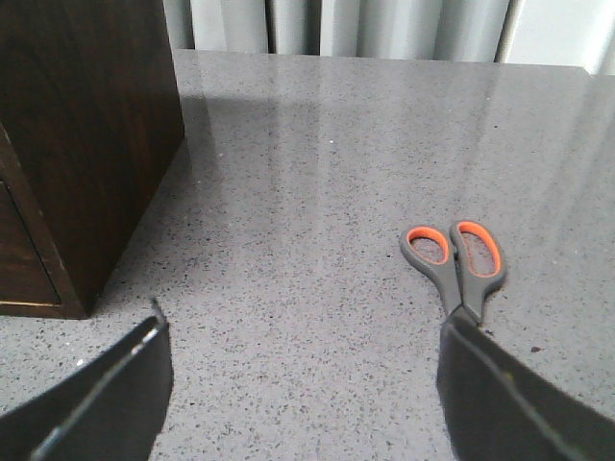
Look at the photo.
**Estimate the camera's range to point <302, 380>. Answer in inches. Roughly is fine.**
11 inches

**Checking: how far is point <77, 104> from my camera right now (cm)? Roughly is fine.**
29 centimetres

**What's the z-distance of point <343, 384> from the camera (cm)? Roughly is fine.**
29 centimetres

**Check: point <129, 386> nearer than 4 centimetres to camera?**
No

